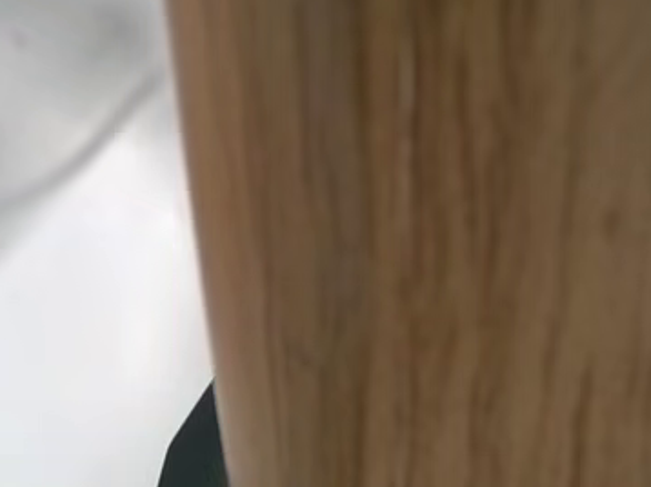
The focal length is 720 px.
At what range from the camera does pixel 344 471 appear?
0.06 metres

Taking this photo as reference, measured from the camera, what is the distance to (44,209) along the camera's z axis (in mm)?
252

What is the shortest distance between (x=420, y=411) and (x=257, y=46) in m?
0.03

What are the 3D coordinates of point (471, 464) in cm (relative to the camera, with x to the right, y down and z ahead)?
(1.2, 1.9, 6.1)

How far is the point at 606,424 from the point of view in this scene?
0.192 ft

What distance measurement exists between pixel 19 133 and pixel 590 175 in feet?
0.78

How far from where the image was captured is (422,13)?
1.90 inches

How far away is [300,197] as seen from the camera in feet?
0.18

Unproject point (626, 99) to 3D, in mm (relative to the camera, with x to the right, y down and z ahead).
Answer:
(21, -10, 49)

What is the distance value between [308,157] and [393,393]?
0.02 m

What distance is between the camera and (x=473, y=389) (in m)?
0.06

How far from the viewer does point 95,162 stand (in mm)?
284

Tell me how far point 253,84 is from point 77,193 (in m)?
0.23

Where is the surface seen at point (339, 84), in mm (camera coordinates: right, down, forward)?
(1, -11, 50)

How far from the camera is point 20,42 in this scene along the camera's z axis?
264 mm

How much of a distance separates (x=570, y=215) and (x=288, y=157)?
2.1 cm

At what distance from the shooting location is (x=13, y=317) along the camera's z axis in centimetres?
22.6

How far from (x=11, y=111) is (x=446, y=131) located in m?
0.23
